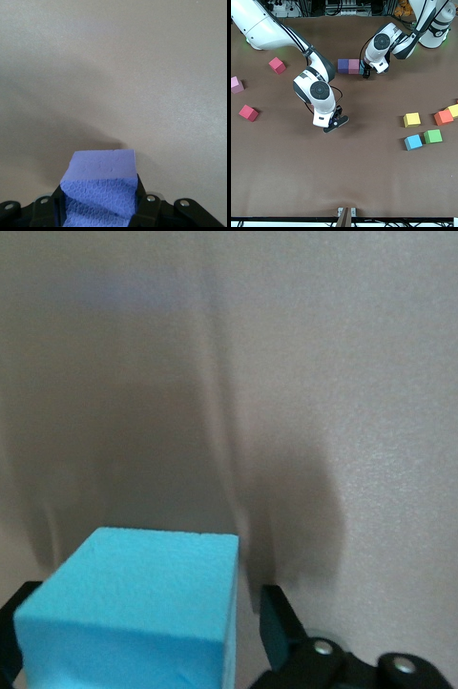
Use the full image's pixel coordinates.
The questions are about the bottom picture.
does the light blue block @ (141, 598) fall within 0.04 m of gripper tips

nope

